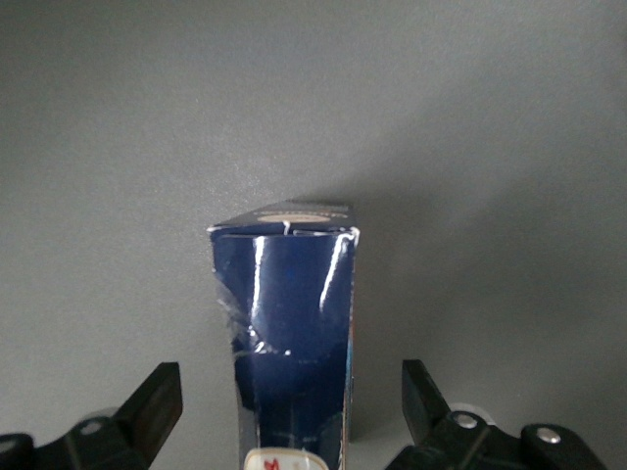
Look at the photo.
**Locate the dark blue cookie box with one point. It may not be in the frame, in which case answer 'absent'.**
(292,332)

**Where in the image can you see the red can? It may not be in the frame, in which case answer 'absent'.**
absent

